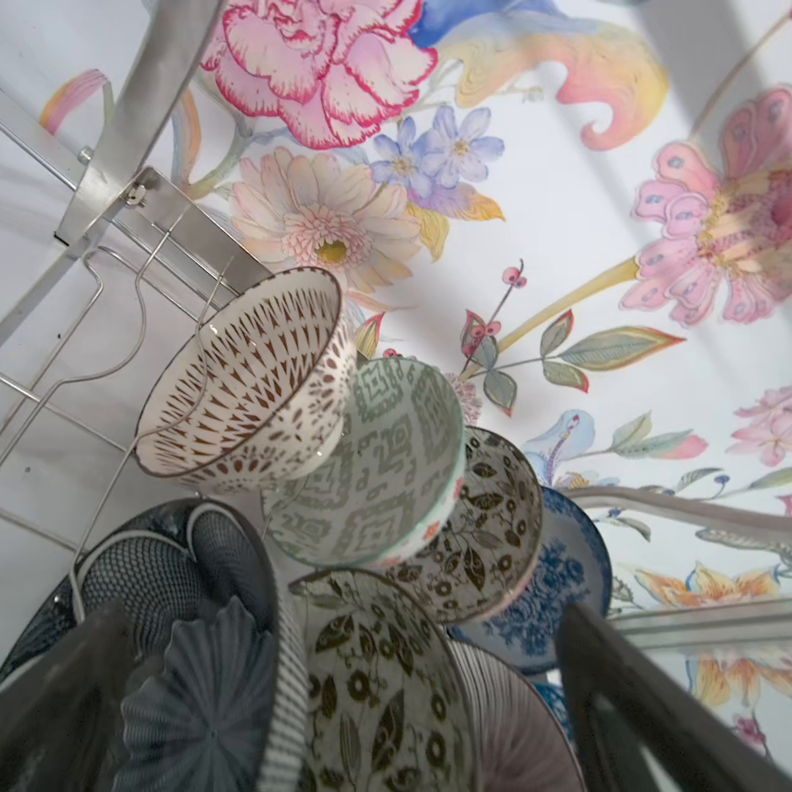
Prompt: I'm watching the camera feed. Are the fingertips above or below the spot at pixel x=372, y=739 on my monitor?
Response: above

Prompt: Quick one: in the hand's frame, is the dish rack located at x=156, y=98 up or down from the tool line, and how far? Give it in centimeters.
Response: up 10.1 centimeters

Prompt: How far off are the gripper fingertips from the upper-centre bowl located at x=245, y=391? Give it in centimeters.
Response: about 16.9 centimeters

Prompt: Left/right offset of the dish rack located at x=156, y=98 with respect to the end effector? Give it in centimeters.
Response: left 7.5 centimeters

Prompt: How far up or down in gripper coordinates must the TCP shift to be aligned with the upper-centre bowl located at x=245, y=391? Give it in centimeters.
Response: down 3.3 centimeters

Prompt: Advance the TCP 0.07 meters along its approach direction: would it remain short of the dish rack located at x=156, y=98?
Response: yes

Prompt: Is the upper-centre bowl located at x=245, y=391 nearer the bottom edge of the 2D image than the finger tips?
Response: no

